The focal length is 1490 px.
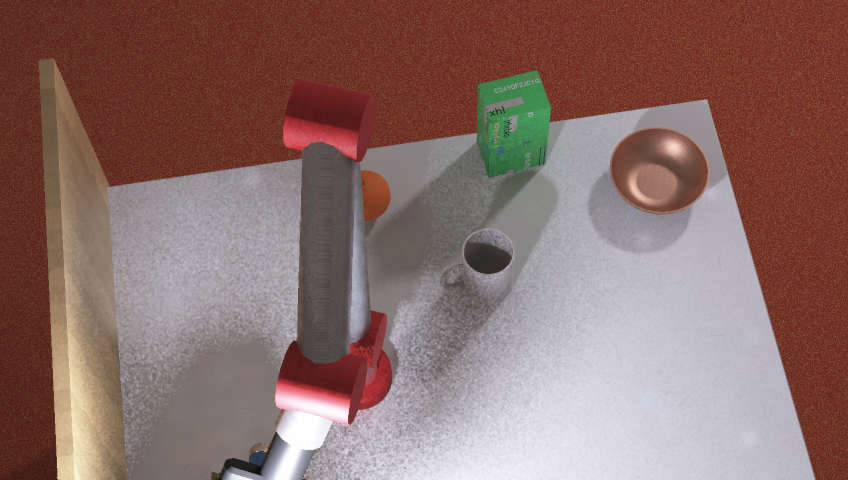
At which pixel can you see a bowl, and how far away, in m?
(659, 170), 2.307 m

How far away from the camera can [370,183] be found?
223.3 cm

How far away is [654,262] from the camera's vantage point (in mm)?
2241

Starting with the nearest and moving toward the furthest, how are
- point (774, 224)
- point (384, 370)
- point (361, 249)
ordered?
point (361, 249) < point (384, 370) < point (774, 224)

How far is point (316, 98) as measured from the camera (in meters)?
1.568

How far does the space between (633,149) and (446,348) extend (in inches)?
17.12

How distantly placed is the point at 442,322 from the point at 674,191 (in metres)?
0.417

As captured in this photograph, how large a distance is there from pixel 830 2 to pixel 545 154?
4.575ft

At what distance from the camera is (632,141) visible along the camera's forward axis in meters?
2.301

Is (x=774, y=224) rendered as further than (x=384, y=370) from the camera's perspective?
Yes

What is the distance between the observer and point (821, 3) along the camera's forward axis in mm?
3402

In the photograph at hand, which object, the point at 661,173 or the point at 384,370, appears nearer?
the point at 384,370

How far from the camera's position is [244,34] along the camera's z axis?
3401mm

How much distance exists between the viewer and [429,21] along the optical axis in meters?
3.405

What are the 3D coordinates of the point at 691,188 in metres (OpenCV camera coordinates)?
(0.409, -0.079, 2.281)

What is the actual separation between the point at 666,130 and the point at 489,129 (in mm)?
298

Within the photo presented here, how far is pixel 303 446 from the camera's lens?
1614 mm

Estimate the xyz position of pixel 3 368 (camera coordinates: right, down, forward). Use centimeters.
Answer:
(-85.8, 26.2, 304.2)
